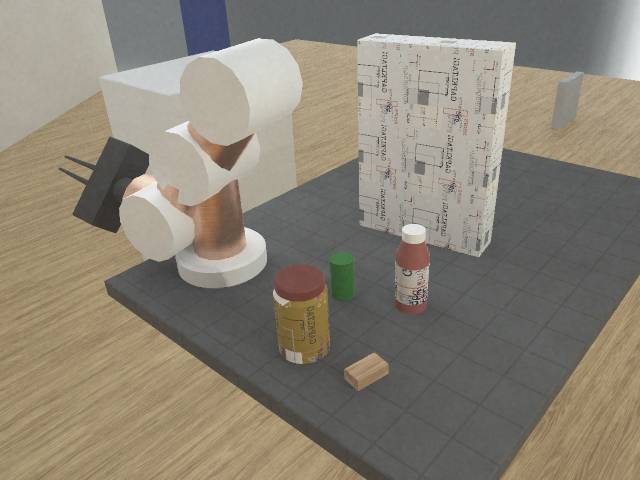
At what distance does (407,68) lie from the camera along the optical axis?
0.79 meters

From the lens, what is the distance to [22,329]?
1.97 m

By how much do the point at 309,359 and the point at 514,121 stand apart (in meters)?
3.43

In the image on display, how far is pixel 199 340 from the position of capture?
2.365ft

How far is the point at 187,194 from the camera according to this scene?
757mm

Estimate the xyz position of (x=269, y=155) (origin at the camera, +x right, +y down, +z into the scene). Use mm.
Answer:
(-192, -322, 2084)

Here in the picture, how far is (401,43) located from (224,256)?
1.324 ft

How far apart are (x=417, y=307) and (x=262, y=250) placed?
0.845ft

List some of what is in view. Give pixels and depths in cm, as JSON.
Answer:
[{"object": "box", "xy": [432, 135], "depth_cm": 81.5}, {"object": "jar", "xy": [301, 313], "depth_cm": 62.6}]

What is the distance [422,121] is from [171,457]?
1.14 meters

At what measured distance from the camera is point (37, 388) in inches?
67.31

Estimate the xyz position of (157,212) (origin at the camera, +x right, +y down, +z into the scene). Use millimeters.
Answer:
(-228, -39, 767)

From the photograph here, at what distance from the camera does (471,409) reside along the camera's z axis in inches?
23.58

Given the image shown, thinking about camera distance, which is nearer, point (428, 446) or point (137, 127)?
point (428, 446)

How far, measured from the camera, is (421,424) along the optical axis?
58.4cm

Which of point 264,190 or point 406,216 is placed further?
point 264,190

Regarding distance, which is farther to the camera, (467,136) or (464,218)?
(464,218)

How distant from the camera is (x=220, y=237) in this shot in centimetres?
81.0
